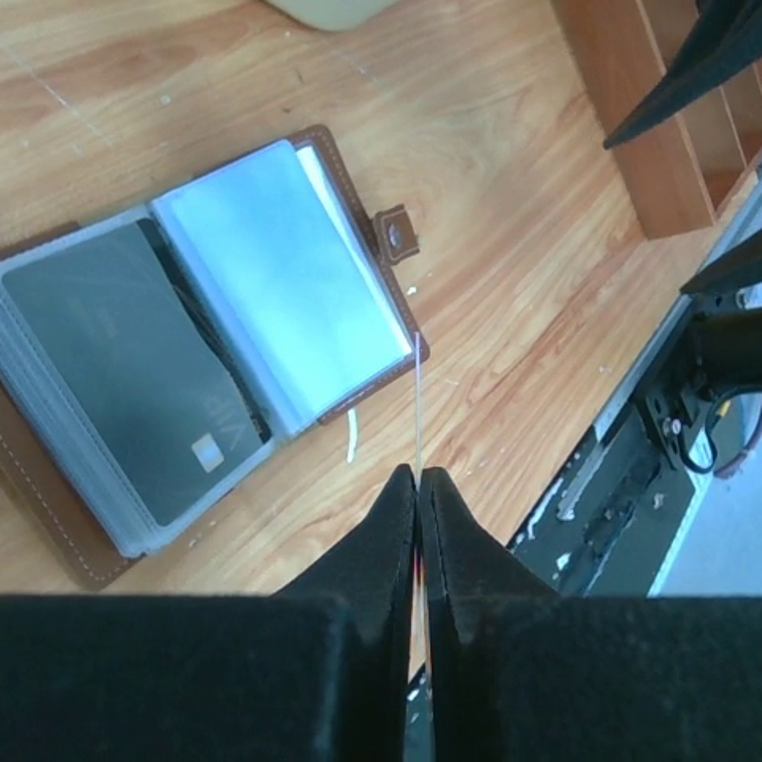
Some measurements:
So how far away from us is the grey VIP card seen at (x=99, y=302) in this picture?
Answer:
20.4cm, roughly.
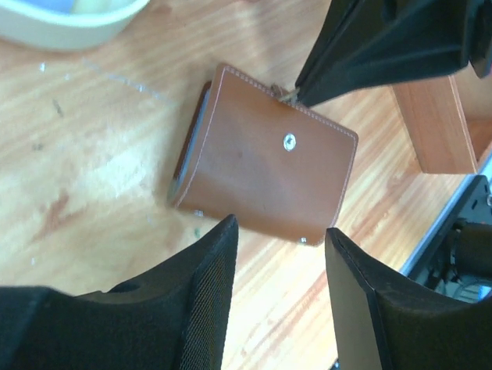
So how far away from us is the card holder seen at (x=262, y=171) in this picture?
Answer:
18.6cm, roughly.
